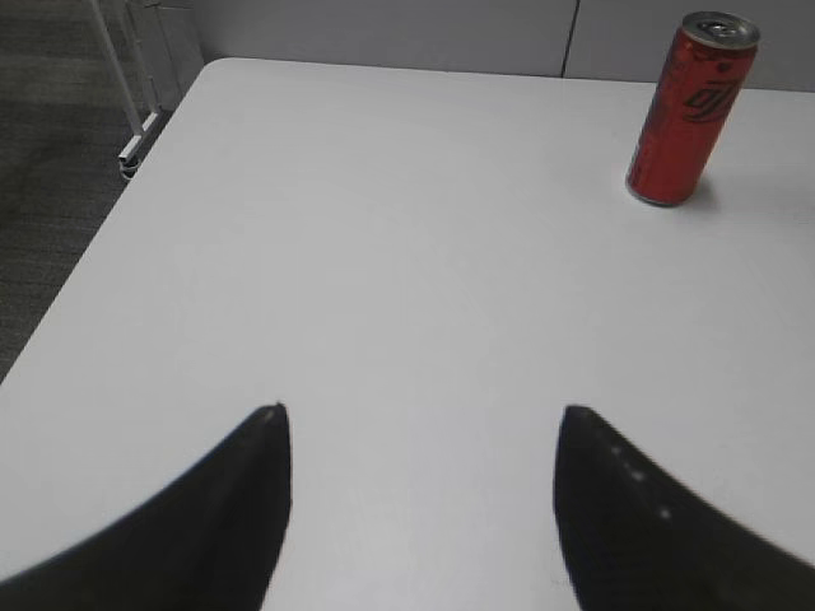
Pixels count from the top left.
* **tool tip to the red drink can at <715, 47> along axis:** 35.8 cm
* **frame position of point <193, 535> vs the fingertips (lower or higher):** Lower
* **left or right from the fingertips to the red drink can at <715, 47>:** Right
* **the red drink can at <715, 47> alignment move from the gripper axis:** 20.2 cm to the right, 7.5 cm up
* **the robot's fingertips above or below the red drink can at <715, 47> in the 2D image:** Below
